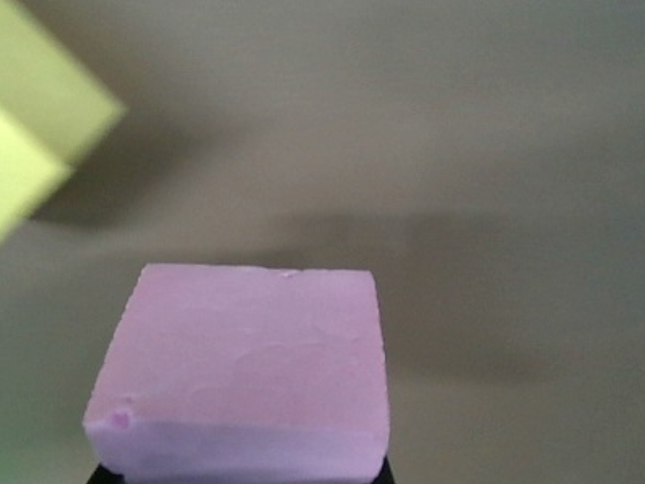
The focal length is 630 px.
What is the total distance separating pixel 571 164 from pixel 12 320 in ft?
0.712

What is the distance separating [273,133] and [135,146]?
4.8 cm

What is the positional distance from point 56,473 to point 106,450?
17.9 cm

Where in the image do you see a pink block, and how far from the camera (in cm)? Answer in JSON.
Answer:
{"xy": [244, 395], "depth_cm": 12.9}

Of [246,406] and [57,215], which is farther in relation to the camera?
[57,215]

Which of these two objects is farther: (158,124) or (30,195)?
(158,124)

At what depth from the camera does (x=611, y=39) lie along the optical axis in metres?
0.206

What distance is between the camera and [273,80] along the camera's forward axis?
0.206m

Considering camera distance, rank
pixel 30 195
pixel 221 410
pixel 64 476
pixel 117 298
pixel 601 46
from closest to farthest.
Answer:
pixel 221 410 → pixel 30 195 → pixel 601 46 → pixel 117 298 → pixel 64 476

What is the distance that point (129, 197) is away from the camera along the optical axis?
0.221 metres

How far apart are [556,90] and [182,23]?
0.404 ft

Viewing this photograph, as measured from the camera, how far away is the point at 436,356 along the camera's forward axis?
257 mm

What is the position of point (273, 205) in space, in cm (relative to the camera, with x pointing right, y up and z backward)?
(-1.8, 1.3, -22.5)

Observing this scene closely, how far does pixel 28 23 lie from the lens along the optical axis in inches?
7.45

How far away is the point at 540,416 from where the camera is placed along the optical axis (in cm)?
27.3

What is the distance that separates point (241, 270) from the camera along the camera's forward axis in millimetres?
167

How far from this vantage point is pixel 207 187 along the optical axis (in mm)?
221

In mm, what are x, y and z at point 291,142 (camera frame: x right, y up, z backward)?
(-11, 34, -215)
